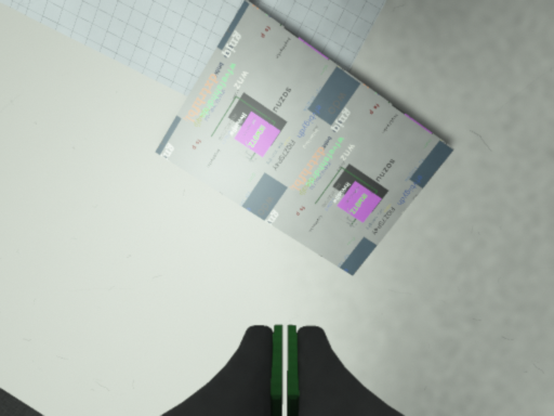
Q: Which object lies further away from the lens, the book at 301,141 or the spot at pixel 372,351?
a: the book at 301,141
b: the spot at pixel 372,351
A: b
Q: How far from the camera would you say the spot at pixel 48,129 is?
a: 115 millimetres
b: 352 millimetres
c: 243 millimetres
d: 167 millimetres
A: b
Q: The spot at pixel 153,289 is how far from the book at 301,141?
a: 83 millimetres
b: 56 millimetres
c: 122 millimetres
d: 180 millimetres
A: d
